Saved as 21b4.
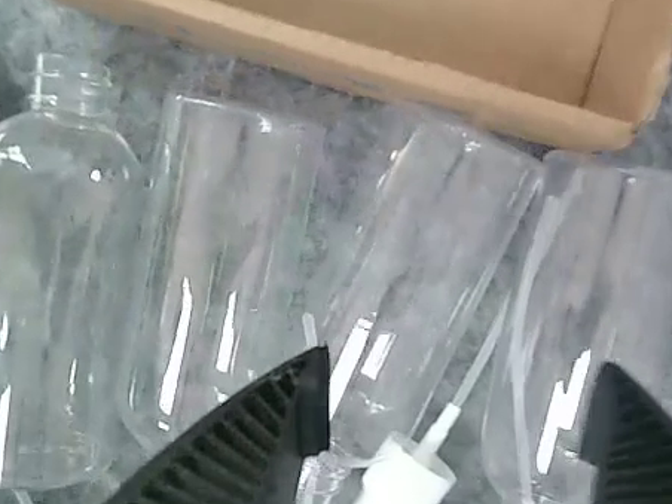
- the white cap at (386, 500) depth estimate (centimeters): 18.7
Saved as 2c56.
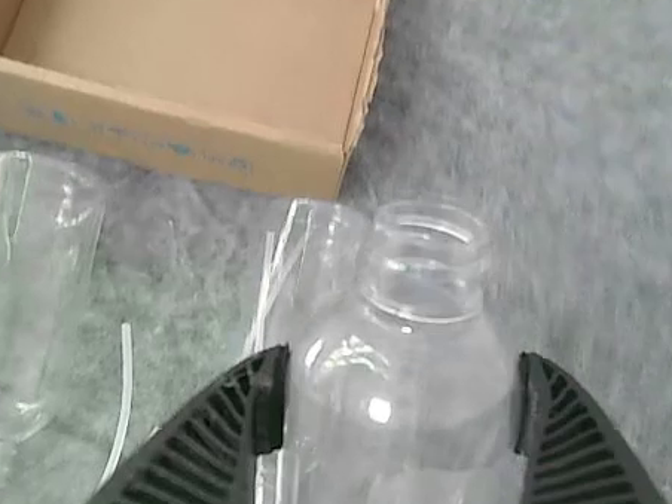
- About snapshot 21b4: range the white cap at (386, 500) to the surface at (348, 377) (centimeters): 3.8
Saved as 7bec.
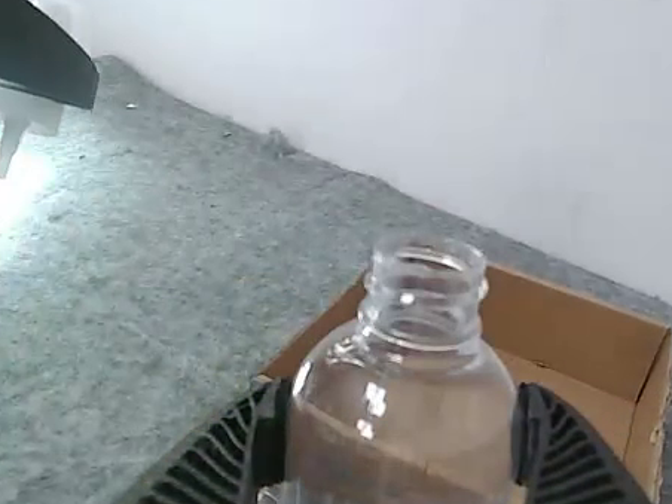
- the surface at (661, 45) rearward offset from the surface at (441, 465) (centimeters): 35.7
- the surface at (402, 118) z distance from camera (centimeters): 63.1
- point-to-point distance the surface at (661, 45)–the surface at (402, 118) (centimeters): 23.7
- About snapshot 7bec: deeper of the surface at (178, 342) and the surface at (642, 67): surface at (642, 67)
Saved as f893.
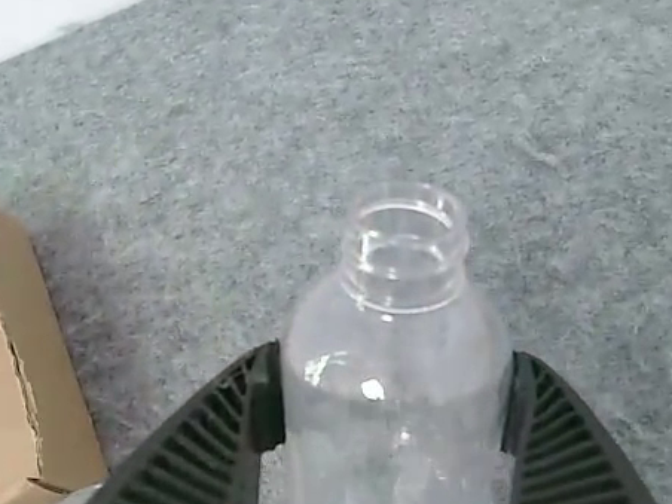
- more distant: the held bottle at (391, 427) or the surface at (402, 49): surface at (402, 49)
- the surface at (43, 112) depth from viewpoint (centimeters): 39.1
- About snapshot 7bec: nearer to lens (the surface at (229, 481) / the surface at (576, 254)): surface at (229, 481)
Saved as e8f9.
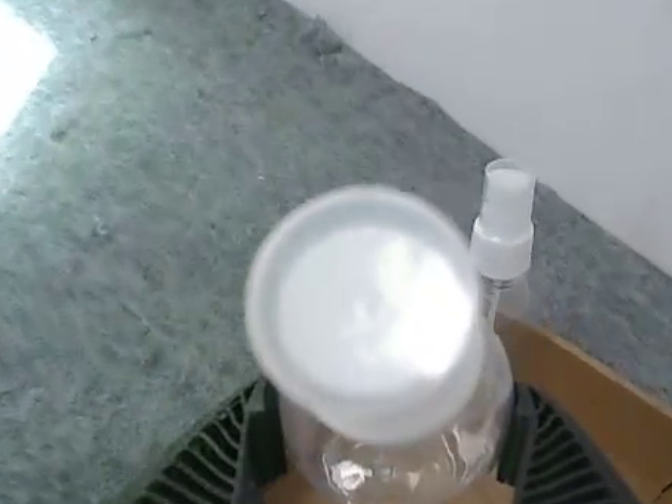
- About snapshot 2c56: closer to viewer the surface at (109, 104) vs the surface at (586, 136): surface at (109, 104)
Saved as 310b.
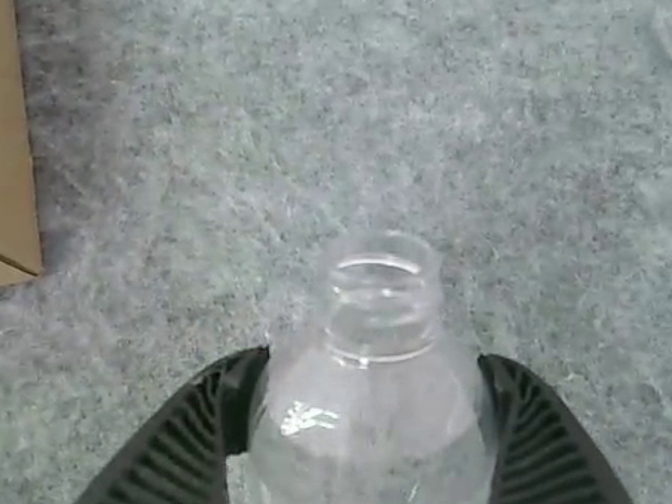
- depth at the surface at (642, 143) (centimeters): 23.6
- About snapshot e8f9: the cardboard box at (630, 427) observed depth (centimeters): 31.2
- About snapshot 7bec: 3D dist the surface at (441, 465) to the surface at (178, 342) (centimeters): 30.5
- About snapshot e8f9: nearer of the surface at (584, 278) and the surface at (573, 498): surface at (573, 498)
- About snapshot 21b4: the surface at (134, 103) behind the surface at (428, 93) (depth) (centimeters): 5.0
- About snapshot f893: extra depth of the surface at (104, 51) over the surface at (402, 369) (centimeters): 28.4
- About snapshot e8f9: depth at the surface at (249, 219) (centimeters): 40.0
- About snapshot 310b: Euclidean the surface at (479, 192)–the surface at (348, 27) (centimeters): 8.2
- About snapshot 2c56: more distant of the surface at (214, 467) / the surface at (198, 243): surface at (198, 243)
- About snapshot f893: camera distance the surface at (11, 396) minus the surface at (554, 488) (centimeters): 21.8
